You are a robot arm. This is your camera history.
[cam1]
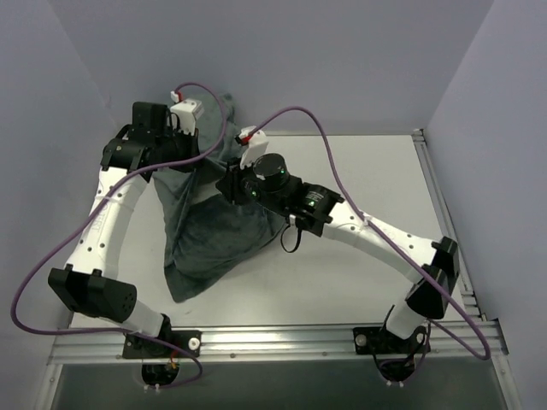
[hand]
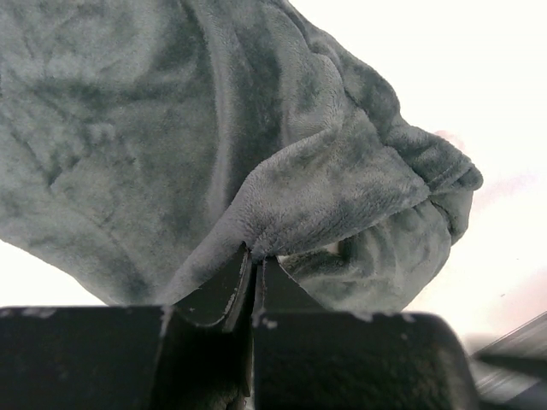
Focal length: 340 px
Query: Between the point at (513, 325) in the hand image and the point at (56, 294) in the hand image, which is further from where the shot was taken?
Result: the point at (513, 325) in the hand image
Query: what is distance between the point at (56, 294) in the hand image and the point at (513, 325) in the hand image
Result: 62.2 centimetres
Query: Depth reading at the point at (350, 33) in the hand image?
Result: 43.4 centimetres
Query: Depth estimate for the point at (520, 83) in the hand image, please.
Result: 47.1 centimetres
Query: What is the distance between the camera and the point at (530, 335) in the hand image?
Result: 48.3 centimetres
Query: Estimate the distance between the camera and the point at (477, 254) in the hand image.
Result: 47.3 centimetres
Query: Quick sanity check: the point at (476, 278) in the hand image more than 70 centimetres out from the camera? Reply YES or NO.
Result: NO
